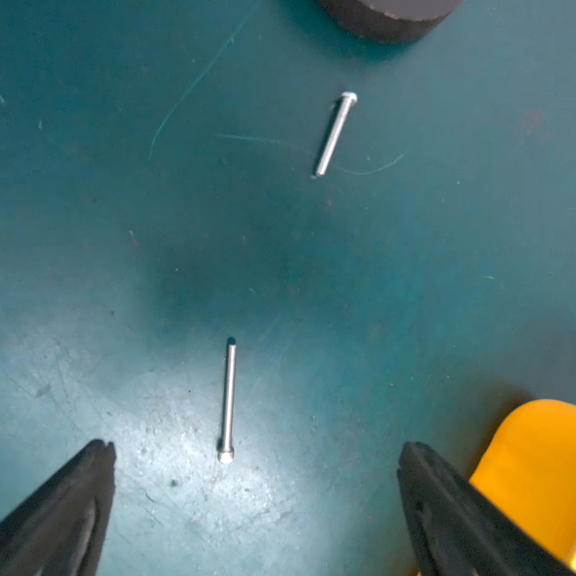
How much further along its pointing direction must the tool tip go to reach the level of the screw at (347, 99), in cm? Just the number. 13.1
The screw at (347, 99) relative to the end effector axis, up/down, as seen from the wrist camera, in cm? up by 9.1
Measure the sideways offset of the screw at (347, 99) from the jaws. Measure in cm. right by 4.7
